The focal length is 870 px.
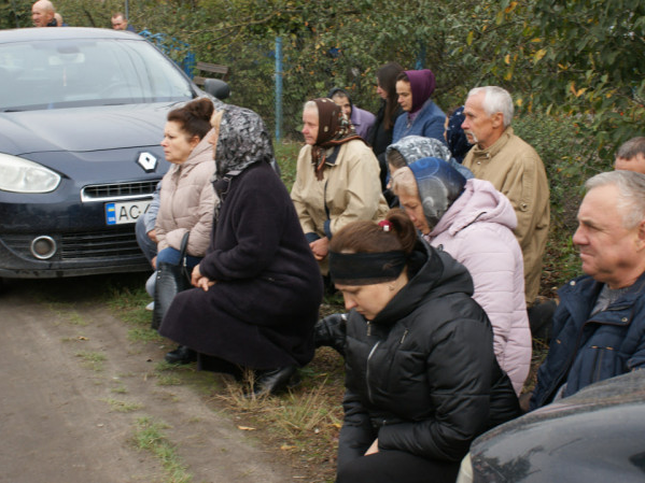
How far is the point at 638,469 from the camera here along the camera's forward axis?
180 centimetres

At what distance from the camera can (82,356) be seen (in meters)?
5.39

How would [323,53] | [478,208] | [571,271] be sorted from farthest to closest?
[323,53] > [571,271] > [478,208]

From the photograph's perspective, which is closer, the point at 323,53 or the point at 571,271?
the point at 571,271

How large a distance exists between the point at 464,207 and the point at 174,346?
2.54 meters

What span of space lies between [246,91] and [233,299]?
837 centimetres

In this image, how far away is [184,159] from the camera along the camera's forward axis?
551 cm

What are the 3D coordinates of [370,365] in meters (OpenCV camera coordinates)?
(0.18, 0.45, 3.14)

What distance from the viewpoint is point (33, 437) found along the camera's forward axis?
4314 millimetres

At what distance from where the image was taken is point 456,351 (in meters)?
2.93

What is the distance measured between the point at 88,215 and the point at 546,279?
11.2ft

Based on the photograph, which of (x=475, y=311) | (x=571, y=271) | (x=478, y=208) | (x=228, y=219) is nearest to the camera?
(x=475, y=311)

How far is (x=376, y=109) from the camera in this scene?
34.4 feet

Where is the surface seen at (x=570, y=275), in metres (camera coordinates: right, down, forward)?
(1.83, 0.26, 6.38)

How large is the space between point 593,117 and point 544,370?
2459mm

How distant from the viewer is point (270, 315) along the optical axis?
457cm

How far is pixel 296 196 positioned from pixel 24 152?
1.90m

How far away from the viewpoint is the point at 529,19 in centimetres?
528

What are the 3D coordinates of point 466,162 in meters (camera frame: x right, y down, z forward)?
(0.88, -0.48, 5.28)

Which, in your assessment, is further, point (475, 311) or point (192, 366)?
point (192, 366)

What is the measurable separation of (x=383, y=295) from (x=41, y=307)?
3.94 metres

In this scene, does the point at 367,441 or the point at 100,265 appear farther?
the point at 100,265

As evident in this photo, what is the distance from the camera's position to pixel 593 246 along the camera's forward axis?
2851 millimetres
